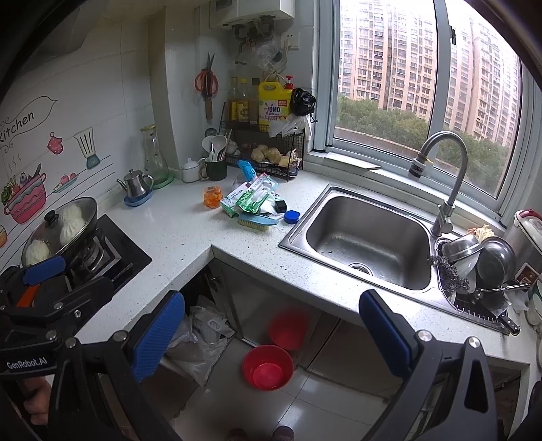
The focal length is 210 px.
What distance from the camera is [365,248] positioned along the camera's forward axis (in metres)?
0.80

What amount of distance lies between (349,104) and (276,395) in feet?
4.71

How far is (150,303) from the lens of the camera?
0.39 meters

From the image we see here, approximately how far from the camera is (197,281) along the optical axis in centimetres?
82.9

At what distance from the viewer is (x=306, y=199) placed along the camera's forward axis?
0.72 meters

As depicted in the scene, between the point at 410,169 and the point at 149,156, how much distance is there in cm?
93.3

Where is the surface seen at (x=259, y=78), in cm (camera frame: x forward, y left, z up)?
(69.5, 5.4, 64.5)

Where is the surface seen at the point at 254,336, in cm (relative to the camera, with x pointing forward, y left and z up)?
(88.6, 8.8, -49.7)

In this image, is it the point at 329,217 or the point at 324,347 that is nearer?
the point at 324,347

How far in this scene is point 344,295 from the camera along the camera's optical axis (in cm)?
41.2

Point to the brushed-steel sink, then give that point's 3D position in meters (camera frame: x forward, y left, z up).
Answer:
[366, 237], at (0.797, -0.389, -0.027)

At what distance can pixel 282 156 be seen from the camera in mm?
794

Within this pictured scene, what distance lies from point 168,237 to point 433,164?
105.2cm

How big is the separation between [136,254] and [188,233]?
0.558 feet

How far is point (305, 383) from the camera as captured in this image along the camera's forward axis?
0.86 m

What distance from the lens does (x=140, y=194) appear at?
0.69m

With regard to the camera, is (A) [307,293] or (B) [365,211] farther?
(B) [365,211]

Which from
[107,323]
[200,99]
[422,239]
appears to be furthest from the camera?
[200,99]
